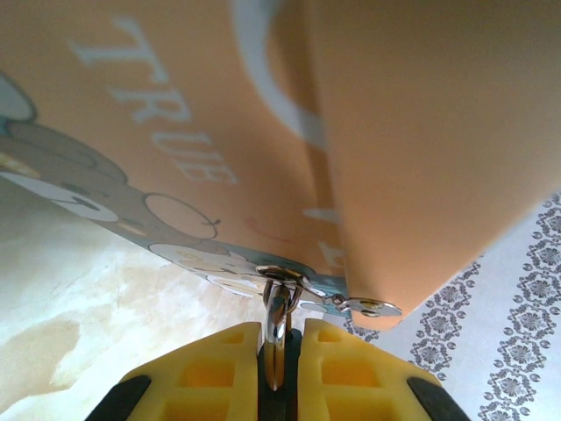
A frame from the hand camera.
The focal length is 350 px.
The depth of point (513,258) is sixty-two centimetres.
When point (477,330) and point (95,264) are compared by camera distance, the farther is point (477,330).
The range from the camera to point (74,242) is ten centimetres.
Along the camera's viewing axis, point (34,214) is nine centimetres out.
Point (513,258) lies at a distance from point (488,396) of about twenty-five centimetres.
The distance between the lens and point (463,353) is sixty-two centimetres.
